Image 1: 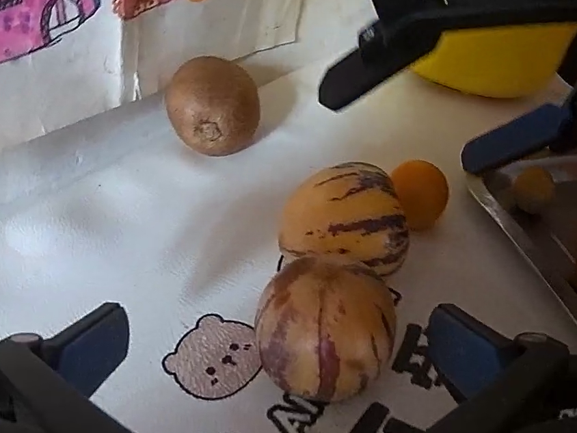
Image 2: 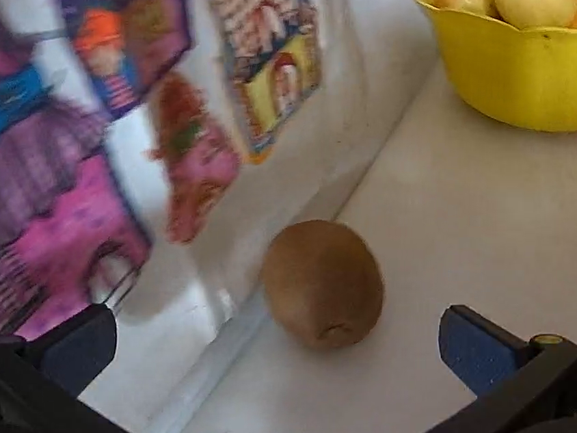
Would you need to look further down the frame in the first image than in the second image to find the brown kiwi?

no

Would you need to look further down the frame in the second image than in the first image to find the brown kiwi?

yes

